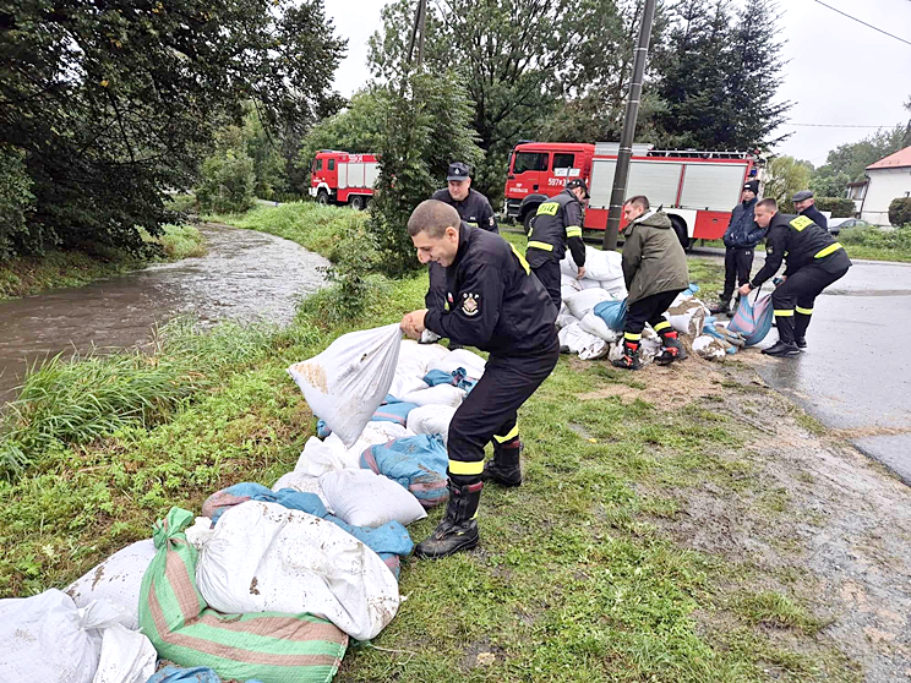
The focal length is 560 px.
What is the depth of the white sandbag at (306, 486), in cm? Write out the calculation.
Opposite edges: (272, 487), (333, 511)
Actual size ≈ 32.2 cm
Size in the image = √((333 − 272)² + (511 − 487)²) = 66 px
Depth = focal length × actual size ÷ size in the image = 560 × 32.2 ÷ 66 = 273.2 cm
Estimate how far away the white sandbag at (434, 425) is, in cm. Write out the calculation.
Opposite edges: (408, 415), (449, 426)
Actual size ≈ 26.5 cm
Size in the image = √((449 − 408)² + (426 − 415)²) = 42 px
Depth = focal length × actual size ÷ size in the image = 560 × 26.5 ÷ 42 = 353.3 cm
